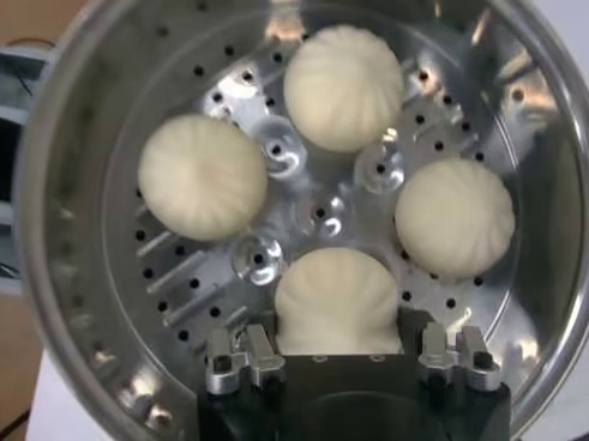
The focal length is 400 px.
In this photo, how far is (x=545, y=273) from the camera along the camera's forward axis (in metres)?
0.222

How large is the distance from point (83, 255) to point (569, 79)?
0.949 ft

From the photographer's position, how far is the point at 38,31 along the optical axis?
118.4 cm

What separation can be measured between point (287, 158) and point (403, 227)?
0.089m

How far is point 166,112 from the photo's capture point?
272 mm

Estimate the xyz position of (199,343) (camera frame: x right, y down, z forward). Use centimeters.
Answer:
(-6.2, 8.0, 26.1)

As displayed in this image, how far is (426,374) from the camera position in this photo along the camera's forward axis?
14.6cm

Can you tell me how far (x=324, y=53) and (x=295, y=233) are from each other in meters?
0.112

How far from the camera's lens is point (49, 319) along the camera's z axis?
190mm

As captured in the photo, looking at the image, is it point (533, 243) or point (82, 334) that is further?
point (533, 243)

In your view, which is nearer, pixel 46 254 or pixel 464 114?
pixel 46 254

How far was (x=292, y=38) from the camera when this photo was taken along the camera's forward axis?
27.3 centimetres

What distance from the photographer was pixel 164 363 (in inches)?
10.06

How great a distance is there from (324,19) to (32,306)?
0.778ft

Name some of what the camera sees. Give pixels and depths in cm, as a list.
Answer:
- steamer wall (54, 253): 20.5 cm

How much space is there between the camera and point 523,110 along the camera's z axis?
0.233 meters

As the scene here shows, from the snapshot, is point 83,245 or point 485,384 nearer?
point 485,384

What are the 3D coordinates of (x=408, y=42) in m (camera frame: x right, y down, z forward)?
(0.077, -0.120, 0.264)
